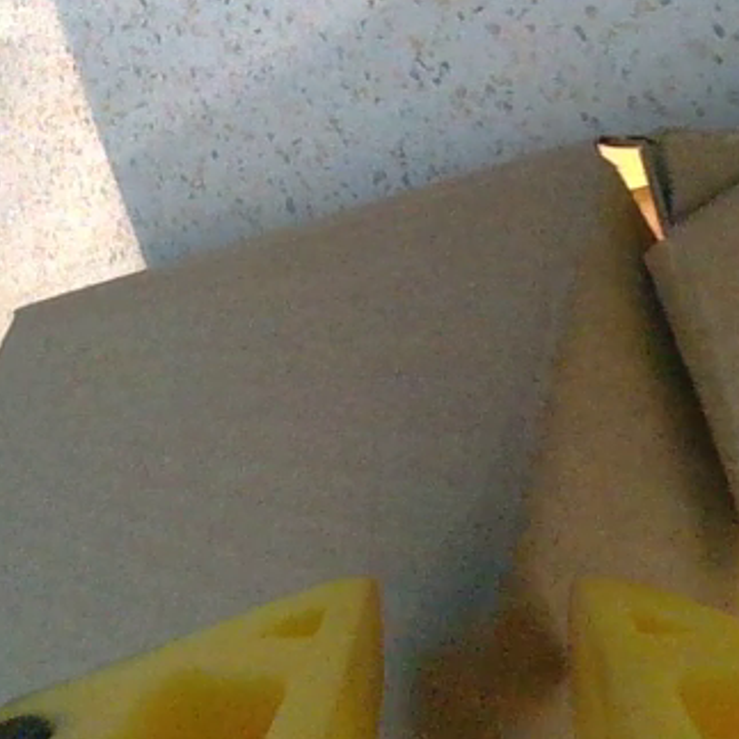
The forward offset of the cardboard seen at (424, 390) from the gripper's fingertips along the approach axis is 0.036 m.
